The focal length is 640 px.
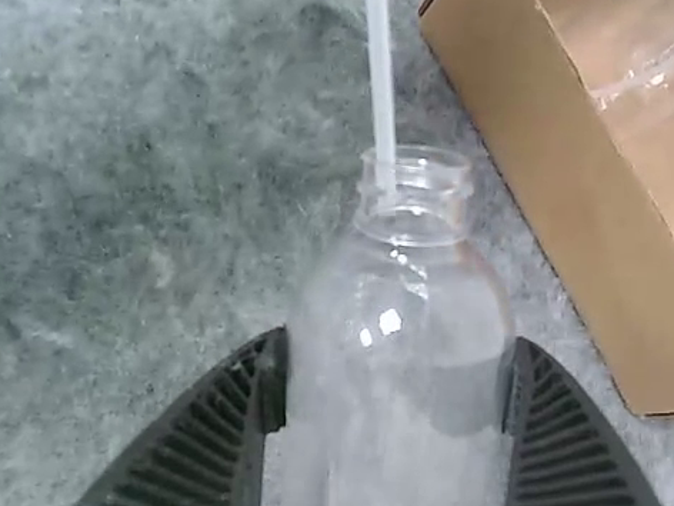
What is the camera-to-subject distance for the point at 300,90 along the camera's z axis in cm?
20.1

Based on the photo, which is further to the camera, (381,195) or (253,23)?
(253,23)

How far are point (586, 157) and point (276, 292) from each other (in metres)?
0.10

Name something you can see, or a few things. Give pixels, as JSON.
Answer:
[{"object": "clear uncapped bottle", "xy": [401, 322]}, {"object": "tube", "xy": [376, 37]}]

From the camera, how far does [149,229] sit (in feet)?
0.58

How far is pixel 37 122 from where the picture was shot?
0.583 feet

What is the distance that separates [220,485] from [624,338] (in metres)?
0.15

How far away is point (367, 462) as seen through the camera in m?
0.13

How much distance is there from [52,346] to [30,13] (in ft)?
0.30

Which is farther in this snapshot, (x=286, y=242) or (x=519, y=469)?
(x=286, y=242)

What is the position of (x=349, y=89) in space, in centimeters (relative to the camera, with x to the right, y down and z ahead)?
(0.4, -5.2, 20.6)

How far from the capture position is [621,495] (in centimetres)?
8.7

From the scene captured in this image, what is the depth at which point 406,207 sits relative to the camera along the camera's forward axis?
5.01 inches

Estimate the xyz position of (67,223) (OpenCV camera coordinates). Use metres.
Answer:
(-0.069, -0.008, 0.173)

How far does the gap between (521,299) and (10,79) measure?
6.27 inches

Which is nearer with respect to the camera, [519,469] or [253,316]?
[519,469]

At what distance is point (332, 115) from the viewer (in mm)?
201

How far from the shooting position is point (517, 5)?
0.18m
